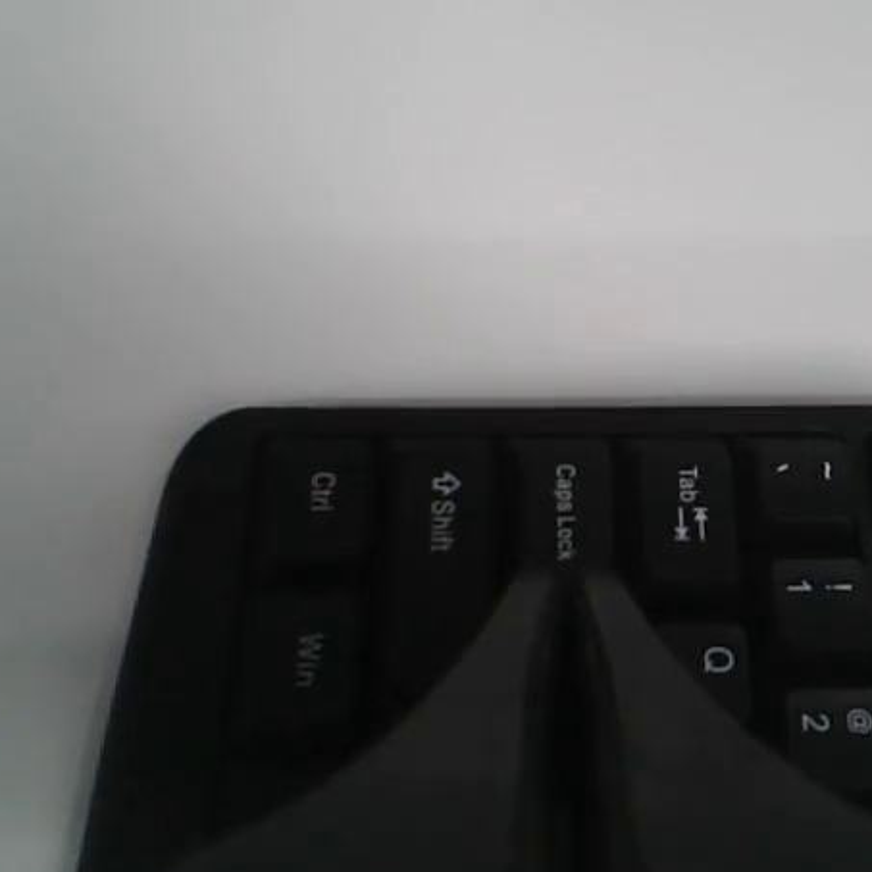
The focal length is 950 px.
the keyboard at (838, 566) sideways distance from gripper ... right 4.2 cm
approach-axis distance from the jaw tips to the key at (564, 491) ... 3.2 cm
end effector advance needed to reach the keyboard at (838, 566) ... 2.6 cm
